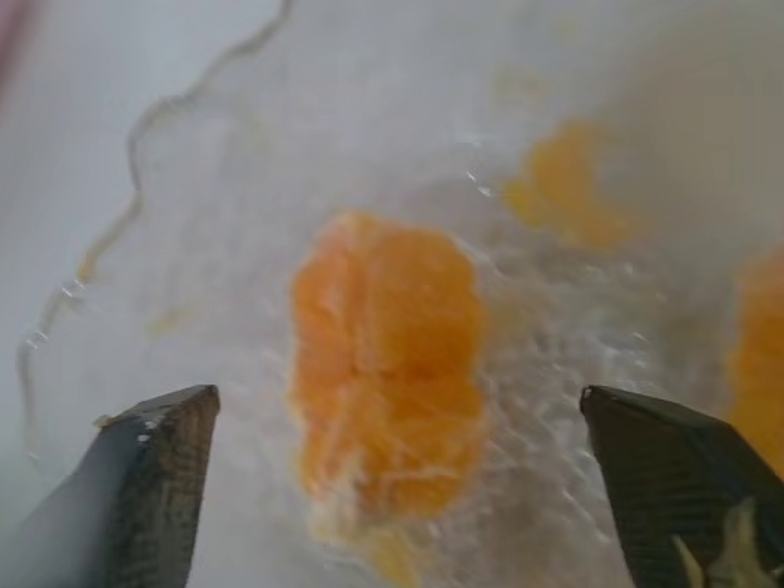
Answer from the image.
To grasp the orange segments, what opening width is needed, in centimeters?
3.8

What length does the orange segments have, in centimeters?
7.2

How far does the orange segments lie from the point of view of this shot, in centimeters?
11.0

